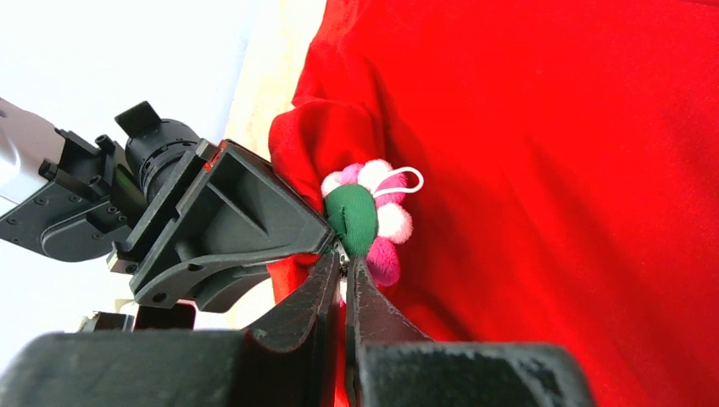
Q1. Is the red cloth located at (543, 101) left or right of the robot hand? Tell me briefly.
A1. Hmm, right.

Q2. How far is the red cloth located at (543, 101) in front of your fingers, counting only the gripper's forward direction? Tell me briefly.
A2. Roughly 56 mm.

